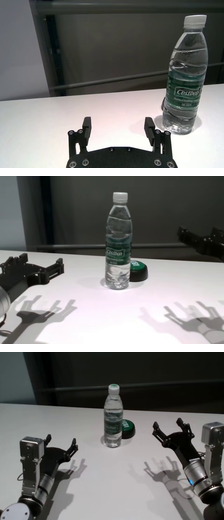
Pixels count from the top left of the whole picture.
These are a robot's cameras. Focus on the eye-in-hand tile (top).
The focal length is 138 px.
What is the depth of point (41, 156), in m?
0.25
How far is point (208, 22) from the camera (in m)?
1.00
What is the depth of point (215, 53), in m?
1.12
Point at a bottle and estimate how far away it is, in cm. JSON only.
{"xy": [185, 80], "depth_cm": 23.8}
